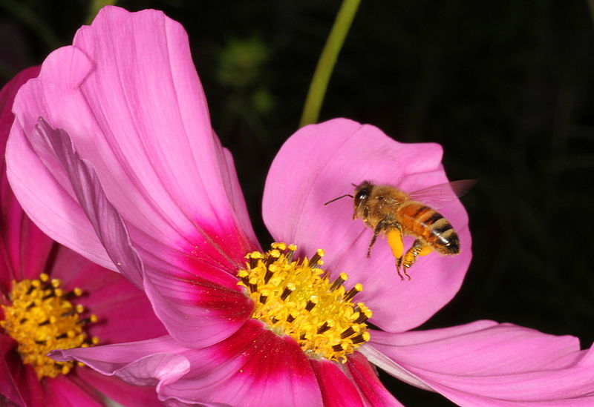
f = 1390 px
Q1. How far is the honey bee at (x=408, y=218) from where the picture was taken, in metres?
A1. 0.150 m

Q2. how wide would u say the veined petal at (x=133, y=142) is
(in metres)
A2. 0.028 m

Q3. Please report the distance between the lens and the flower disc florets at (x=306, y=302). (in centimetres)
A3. 14.6 cm

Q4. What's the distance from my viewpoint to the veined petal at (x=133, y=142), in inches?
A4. 5.5 in

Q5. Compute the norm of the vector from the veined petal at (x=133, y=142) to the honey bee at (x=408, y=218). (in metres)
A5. 0.032 m

